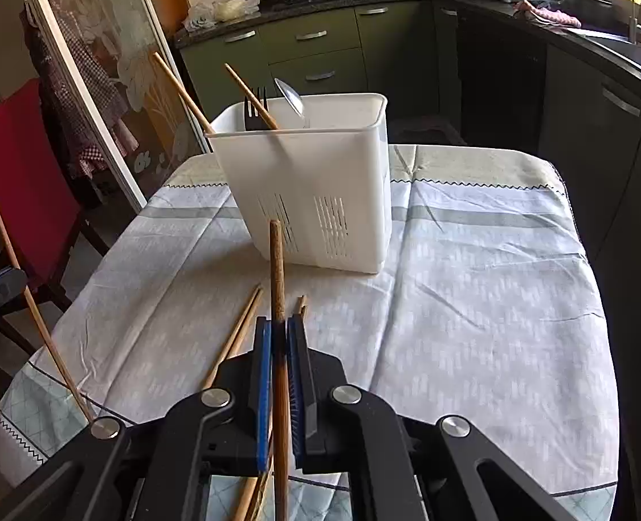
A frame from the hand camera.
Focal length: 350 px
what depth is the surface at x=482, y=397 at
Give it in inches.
9.3 in.

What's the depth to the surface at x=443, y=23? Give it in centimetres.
About 127.2 cm from the camera.

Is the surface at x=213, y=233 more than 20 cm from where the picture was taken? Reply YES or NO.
YES

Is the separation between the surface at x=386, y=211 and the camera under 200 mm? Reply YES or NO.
NO

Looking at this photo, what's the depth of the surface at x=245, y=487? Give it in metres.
0.215 m from the camera.

